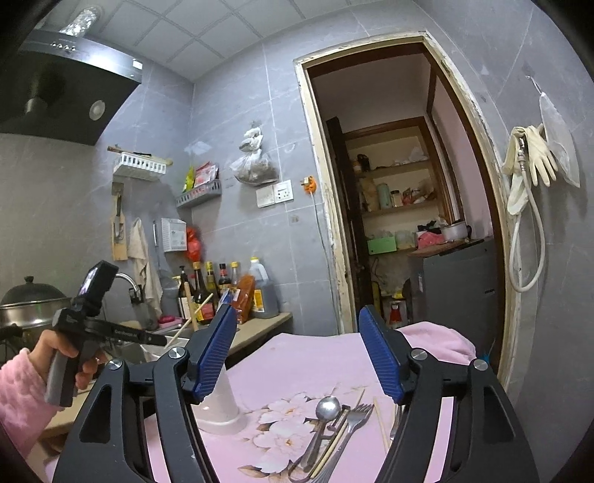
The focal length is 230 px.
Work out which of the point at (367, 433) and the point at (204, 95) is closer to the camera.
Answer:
the point at (367, 433)
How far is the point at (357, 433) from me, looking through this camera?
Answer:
8.2 inches
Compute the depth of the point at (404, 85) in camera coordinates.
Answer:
59.1 inches
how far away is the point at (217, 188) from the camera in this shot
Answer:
42.2 inches
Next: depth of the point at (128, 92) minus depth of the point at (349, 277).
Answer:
-16.6 inches
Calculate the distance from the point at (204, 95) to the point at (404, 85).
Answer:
66.7 inches
